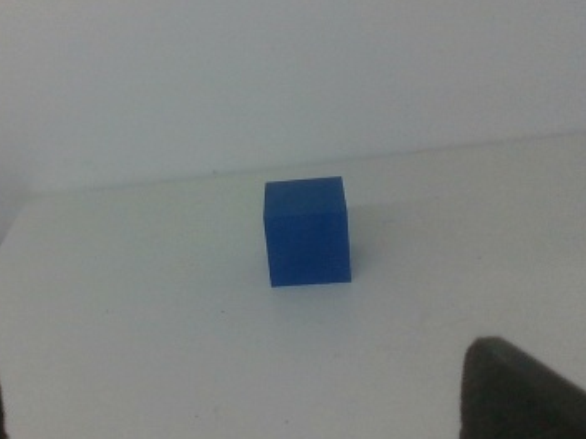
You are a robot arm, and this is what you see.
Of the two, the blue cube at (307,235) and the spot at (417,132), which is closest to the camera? blue cube at (307,235)
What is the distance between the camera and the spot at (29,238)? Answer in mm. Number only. 587
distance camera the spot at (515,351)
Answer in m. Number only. 0.114
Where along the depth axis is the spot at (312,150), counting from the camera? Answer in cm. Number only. 65.3
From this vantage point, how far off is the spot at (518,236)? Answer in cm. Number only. 50.7
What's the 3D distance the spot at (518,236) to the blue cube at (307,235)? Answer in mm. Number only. 145
